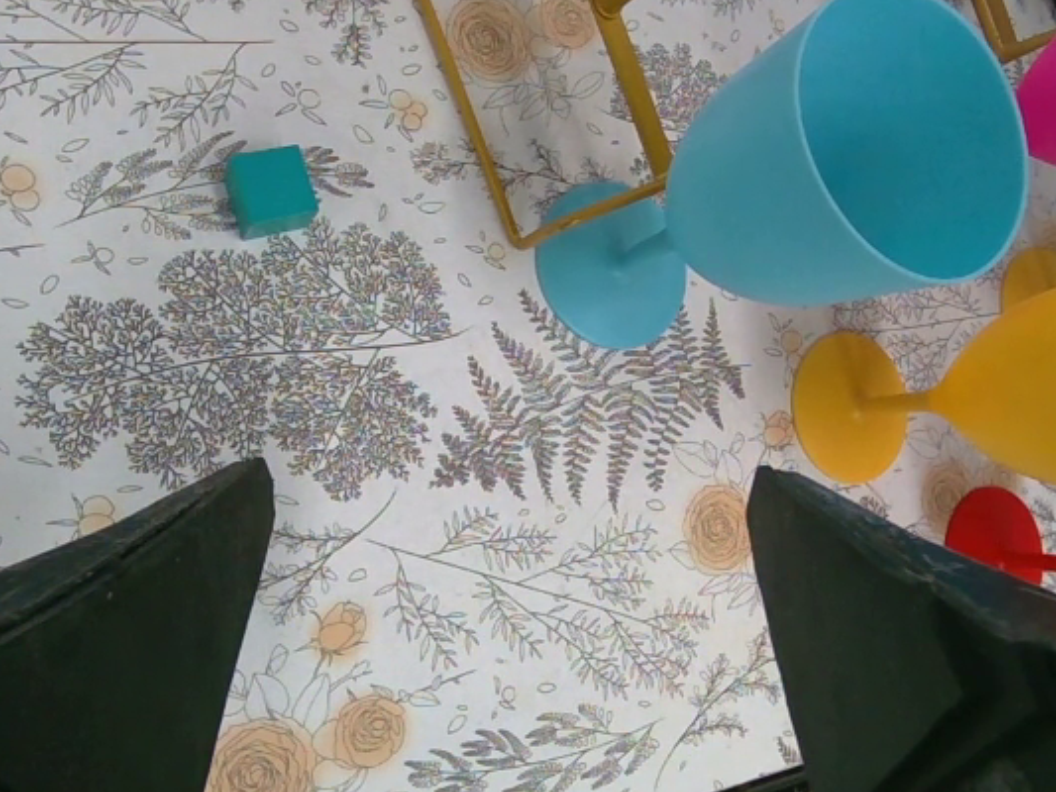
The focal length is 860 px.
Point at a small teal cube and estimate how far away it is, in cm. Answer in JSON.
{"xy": [268, 185], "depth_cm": 29.6}
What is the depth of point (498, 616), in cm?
34.0
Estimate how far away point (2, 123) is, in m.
0.286
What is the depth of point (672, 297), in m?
0.384
